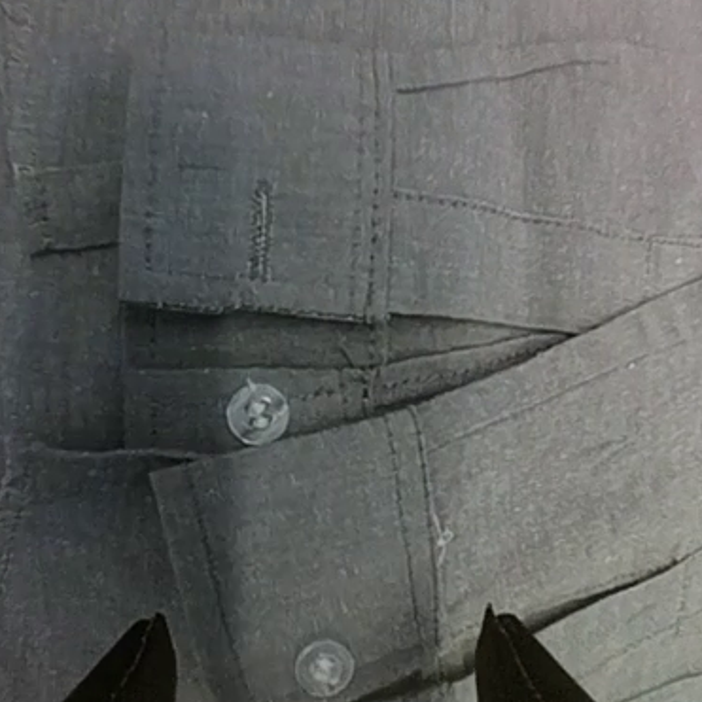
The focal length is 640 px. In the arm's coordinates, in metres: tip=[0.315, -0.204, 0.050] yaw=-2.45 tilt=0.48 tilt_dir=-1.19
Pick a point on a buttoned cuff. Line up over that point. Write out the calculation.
Buttoned cuff: at (290, 553)
Going straight down, the gripper lands at: (307, 593)
Gap right in the image ≈ -0.003 m
Gap up in the image ≈ 0.009 m
Image right, in the arm's axes = (cos(yaw), sin(yaw)) = (cos(-2.45), sin(-2.45)) = (-0.770, -0.638)
Image up, in the arm's axes = (-sin(yaw), cos(yaw)) = (0.638, -0.770)
Move = gap right * image right + gap up * image up = -0.003 * (-0.770, -0.638) + 0.009 * (0.638, -0.770) = (0.008, -0.005) m
Goal = tip + move = (0.315, -0.204) + (0.008, -0.005) = (0.323, -0.209) m
Length of the move = sqrt(0.008^2 + (-0.005)^2) = 0.009 m
Lined up already (within 0.02 m)? 0.009 < 0.02, so yes
